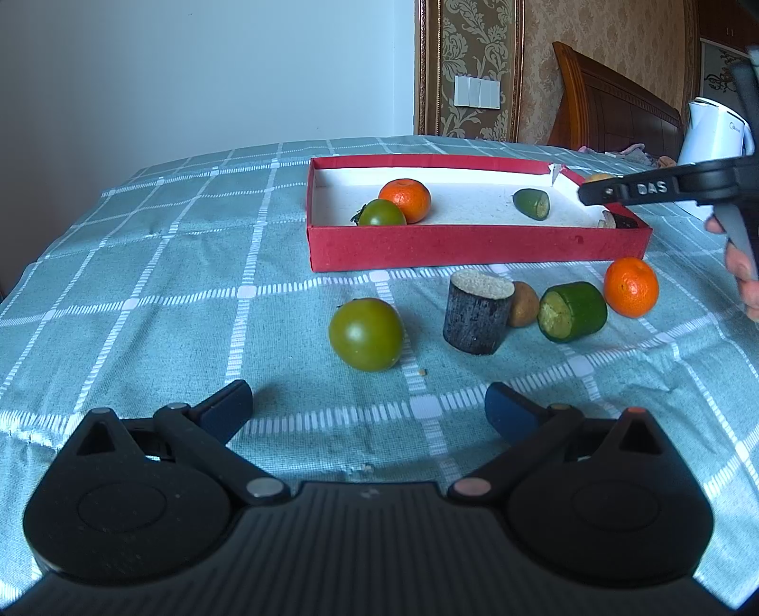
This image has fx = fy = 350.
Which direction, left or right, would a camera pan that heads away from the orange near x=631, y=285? left
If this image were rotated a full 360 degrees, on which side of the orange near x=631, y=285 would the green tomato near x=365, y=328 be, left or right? left
